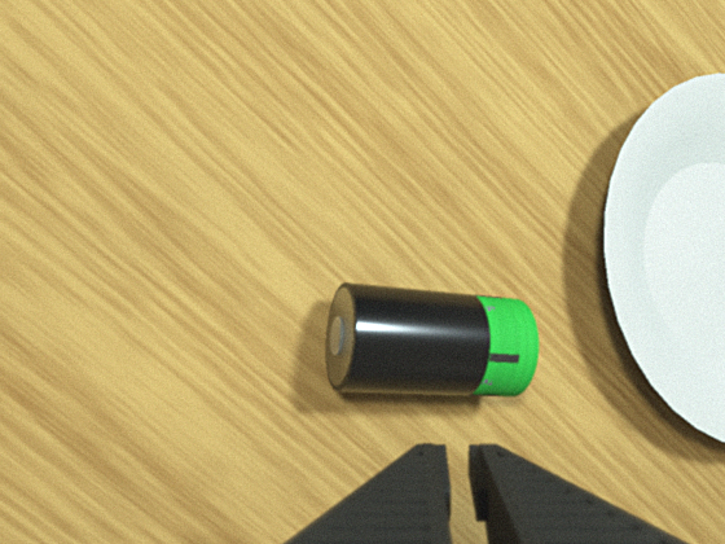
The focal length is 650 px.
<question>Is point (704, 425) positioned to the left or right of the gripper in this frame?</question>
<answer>Right.</answer>
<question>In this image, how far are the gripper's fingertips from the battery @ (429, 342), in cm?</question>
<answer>Around 6.6cm.</answer>
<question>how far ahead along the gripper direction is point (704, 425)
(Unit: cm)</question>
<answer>Around 10.8cm.</answer>
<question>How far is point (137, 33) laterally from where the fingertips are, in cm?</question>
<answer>9.3cm left.</answer>
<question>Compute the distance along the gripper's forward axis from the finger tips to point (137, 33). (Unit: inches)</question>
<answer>Around 3.7in.</answer>
